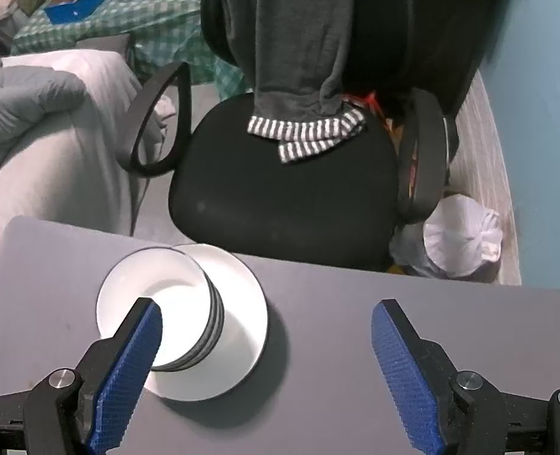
In this image, the depth of point (x=237, y=228) is roughly 0.712 m.
Between point (x=40, y=79) and point (x=419, y=91), the one more in the foreground is point (x=419, y=91).
Seen from the camera, point (x=287, y=429) lies at a depth of 0.359 m.
Between point (x=536, y=188) and point (x=486, y=214), the lens is nearest to point (x=536, y=188).
The camera is separated from point (x=454, y=147) by 1.146 m.
